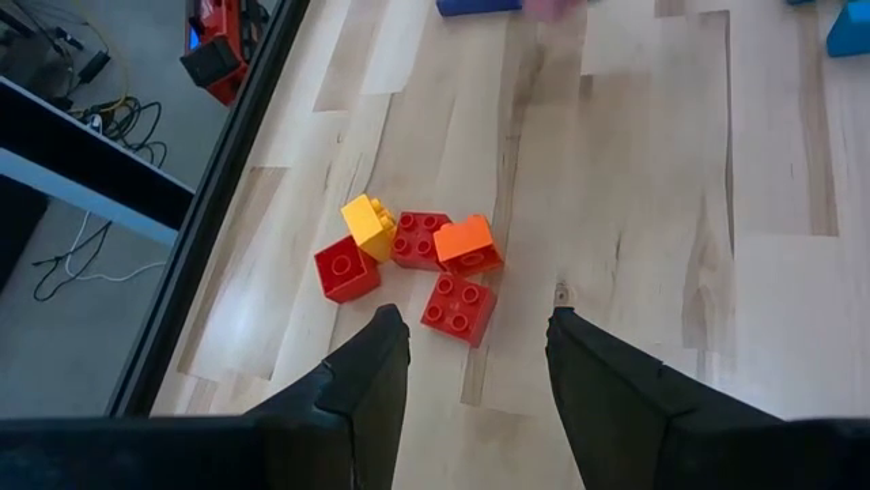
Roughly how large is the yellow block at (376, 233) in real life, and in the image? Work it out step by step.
True size ≈ 4.3 cm
Opposite edges: (357, 196), (388, 257)
Apparent size = √((388 - 357)² + (257 - 196)²) = 68 px
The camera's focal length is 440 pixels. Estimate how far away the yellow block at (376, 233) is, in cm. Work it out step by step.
Distance = focal length · true size / apparent size = 440 · 4.3 / 68 = 27.8 cm
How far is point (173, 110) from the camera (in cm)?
196.4
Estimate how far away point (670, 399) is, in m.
0.06
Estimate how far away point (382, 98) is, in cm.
35.4
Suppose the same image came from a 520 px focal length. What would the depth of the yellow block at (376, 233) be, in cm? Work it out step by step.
Distance = focal length · true size / apparent size = 520 · 4.3 / 68 = 32.9 cm
